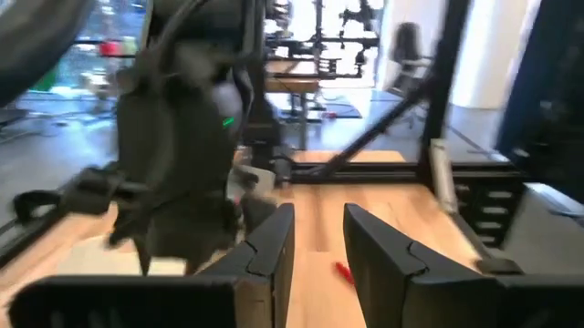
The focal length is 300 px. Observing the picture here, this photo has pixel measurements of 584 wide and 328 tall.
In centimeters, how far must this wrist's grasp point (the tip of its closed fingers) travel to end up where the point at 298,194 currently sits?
52.5

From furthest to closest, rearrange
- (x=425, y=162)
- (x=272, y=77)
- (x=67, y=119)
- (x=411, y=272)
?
(x=67, y=119), (x=272, y=77), (x=425, y=162), (x=411, y=272)

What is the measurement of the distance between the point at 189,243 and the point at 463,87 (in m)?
4.341

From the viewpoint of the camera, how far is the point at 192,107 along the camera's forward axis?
0.202 m

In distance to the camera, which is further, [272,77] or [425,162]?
[272,77]

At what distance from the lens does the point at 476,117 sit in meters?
3.726

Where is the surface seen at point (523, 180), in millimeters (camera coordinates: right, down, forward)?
(510, 31, 650)

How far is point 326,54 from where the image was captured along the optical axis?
2155 mm

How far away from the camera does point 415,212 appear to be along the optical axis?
565 mm

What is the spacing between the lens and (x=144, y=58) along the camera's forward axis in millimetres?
189

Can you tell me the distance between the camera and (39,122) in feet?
11.966

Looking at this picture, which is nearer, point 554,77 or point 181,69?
point 181,69

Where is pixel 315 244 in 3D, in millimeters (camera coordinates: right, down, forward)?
(35, 128, 487)

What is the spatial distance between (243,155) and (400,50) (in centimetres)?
298.2

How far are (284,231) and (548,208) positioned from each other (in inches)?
105.79

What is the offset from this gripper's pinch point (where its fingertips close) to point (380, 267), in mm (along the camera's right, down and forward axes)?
(11, 6, -36)

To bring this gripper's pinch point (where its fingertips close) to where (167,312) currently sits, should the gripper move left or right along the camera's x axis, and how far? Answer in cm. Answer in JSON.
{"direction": "left", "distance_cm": 2.6}

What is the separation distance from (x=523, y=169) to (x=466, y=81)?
3650mm

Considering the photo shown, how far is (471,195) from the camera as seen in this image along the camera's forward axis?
26.37 inches

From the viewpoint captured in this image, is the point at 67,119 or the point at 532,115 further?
the point at 67,119

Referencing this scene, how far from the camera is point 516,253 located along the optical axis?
166.9 cm

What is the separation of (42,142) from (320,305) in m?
4.056

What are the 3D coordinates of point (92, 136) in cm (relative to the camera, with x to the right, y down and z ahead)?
(-234.6, -36.0, 341.4)

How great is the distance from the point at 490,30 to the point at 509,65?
46.1cm

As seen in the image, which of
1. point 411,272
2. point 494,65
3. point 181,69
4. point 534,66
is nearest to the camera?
point 411,272

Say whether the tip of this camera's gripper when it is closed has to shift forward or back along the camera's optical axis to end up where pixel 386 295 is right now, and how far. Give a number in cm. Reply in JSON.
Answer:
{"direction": "back", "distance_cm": 3.9}

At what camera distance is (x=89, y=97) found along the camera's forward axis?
4.056m
